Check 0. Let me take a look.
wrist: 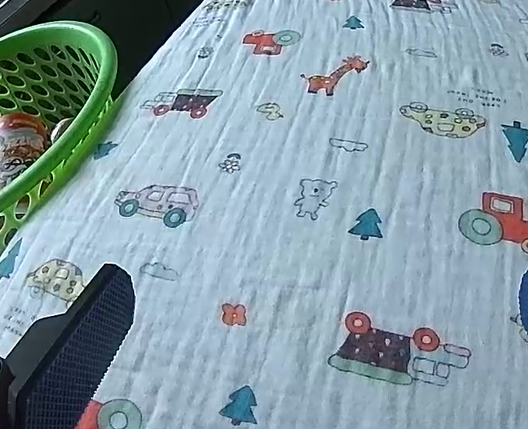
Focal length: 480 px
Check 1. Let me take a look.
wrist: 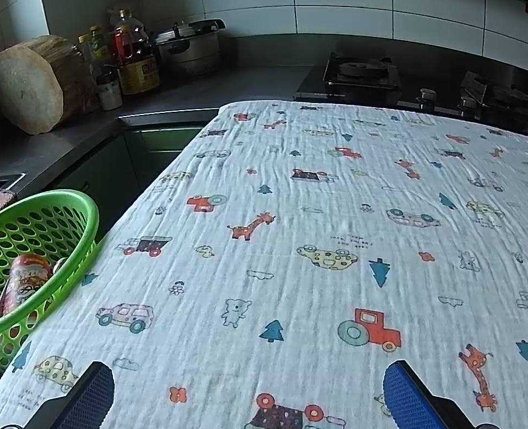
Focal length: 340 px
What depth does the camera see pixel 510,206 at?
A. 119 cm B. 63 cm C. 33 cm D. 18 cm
C.
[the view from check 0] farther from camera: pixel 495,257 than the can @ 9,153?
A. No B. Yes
A.
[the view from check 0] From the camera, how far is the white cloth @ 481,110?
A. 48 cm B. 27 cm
B.
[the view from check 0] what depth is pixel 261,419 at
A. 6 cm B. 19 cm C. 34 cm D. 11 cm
B.
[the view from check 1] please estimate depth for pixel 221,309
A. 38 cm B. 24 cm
B.
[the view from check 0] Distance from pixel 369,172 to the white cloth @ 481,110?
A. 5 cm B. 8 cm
B.
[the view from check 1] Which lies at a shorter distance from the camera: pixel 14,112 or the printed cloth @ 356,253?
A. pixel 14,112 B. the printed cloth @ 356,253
B.
